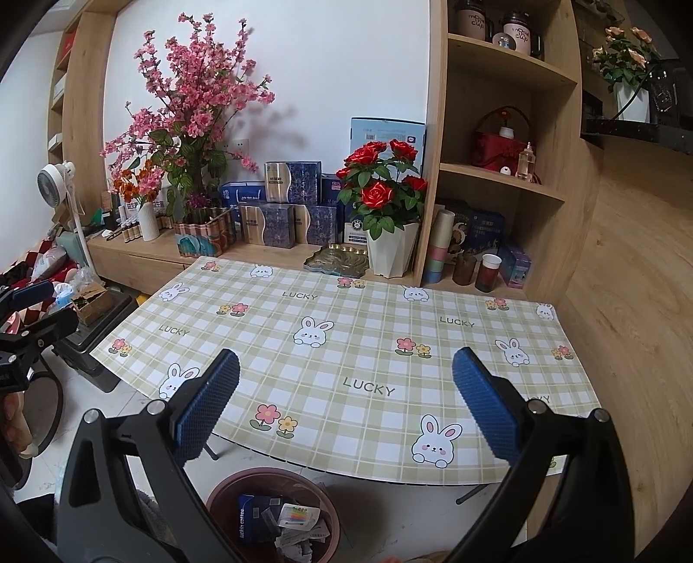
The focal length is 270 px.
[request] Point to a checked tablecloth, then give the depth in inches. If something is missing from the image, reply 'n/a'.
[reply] x=367, y=338, 22.5 inches
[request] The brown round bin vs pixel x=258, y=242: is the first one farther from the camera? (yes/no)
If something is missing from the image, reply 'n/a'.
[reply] No.
